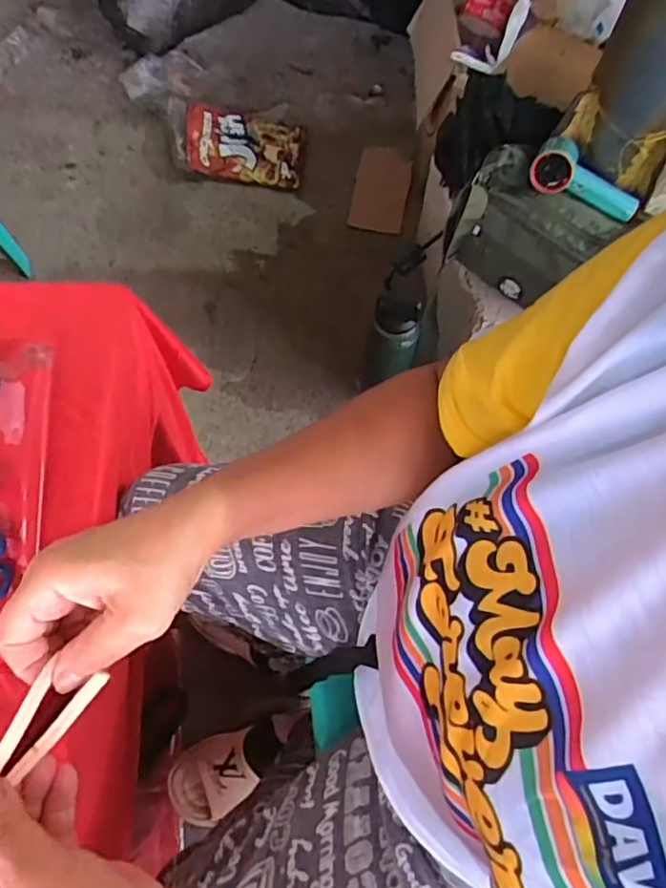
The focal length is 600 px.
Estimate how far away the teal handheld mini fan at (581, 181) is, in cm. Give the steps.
Edges: (542, 146), (628, 222)
Actual size ~ 16.6 cm
Apparent size = sqrt((628 - 542)**2 + (222 - 146)**2) = 115 px
Distance from the camera = focal length * actual size / apparent size = 600 * 16.6 / 115 = 86.6 cm
